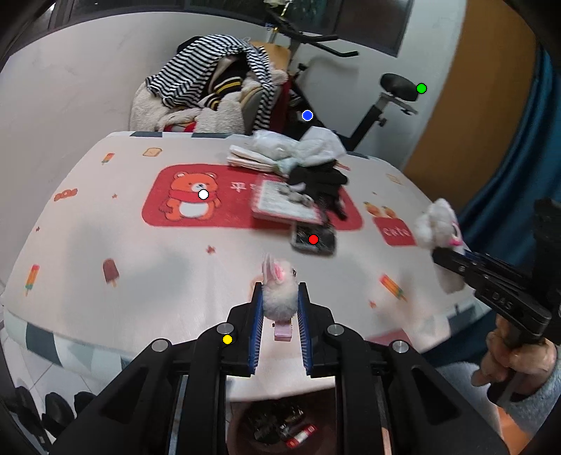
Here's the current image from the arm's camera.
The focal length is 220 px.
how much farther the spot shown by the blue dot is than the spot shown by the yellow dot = 98.2 cm
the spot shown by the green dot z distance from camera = 79.8 cm
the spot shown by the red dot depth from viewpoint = 29.9 cm
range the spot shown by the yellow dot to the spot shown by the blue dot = 120.8 cm
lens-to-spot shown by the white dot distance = 33.9 cm
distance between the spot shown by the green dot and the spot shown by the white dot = 127.0 cm
